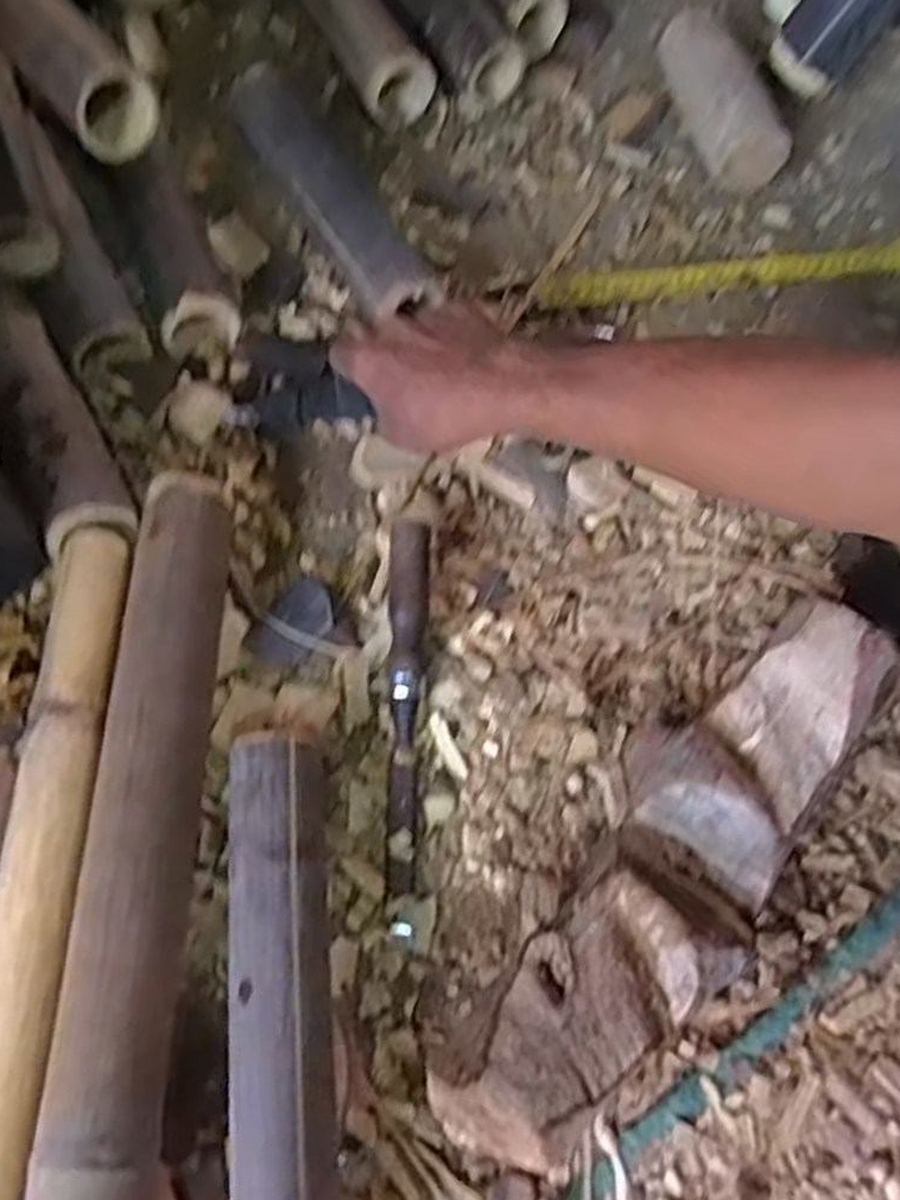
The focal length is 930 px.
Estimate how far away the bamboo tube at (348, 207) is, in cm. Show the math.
Edge pixels: (248, 68), (414, 306)
True size ≈ 21.4 cm
Size in pixels = √((414 − 248)² + (306 − 68)²) = 290 px
Depth = focal length × true size ÷ size in pixels = 930 × 21.4 ÷ 290 = 68.6 cm
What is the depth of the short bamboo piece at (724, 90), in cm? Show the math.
Edge pixels: (674, 16), (764, 187)
True size ≈ 15.7 cm
Size in pixels = √((764 − 674)² + (187 − 16)²) = 193 px
Depth = focal length × true size ÷ size in pixels = 930 × 15.7 ÷ 193 = 75.7 cm
